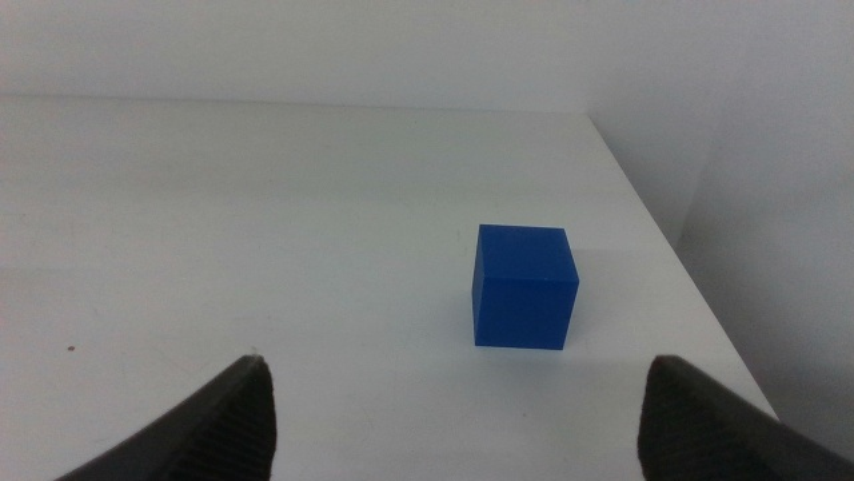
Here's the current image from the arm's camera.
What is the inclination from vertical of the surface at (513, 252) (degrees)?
90
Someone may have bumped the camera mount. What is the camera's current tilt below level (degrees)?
34
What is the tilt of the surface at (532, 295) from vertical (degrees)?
2
